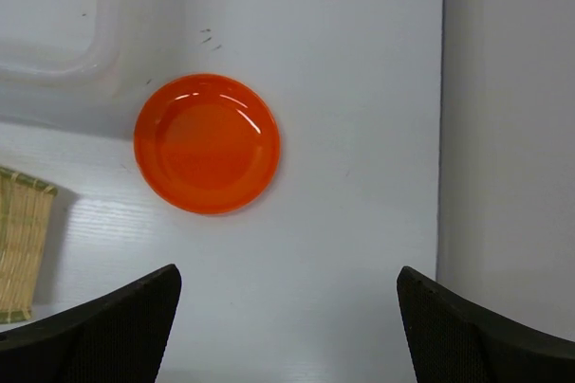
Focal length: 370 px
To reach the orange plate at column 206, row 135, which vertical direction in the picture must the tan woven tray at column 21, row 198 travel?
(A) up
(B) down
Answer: (A)
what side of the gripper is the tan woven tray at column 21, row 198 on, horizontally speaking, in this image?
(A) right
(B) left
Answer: (B)
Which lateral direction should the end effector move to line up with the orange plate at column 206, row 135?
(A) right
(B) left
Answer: (B)
